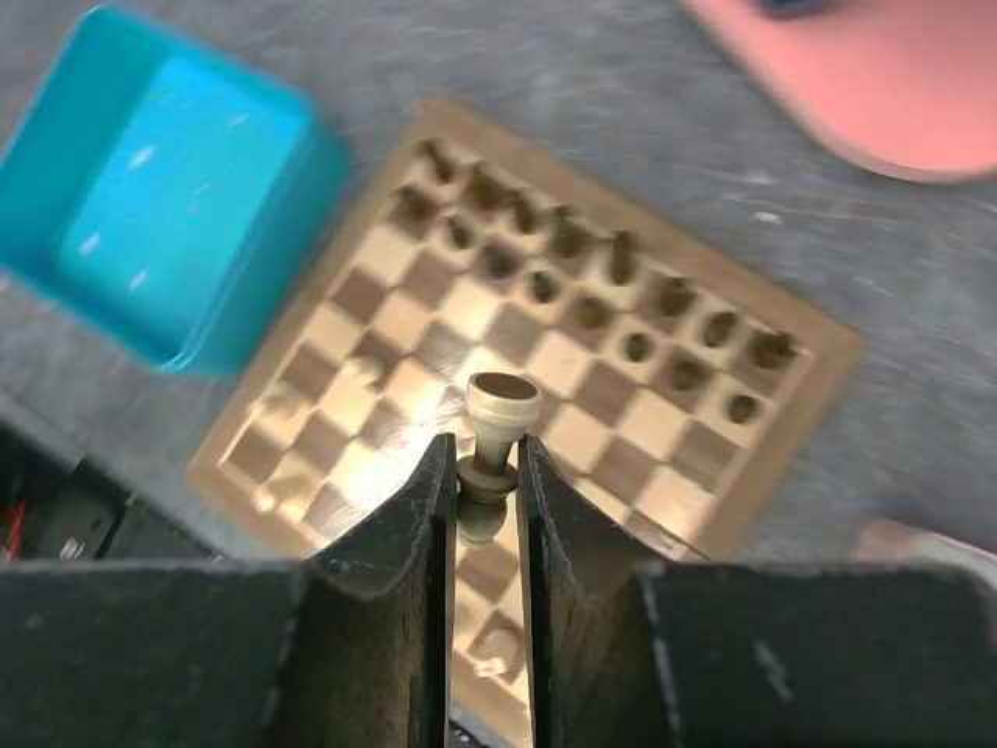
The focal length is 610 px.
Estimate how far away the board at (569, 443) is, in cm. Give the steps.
True span ~ 28.7 cm
Endpoints: (303, 286), (737, 542)
Span in pixels = sqrt((737 - 303)**2 + (542 - 286)**2) = 504 px
Depth = focal length * true span / span in pixels = 610 * 28.7 / 504 = 34.7 cm
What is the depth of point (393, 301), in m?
0.36
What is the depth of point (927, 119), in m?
0.32
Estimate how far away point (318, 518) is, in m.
0.36
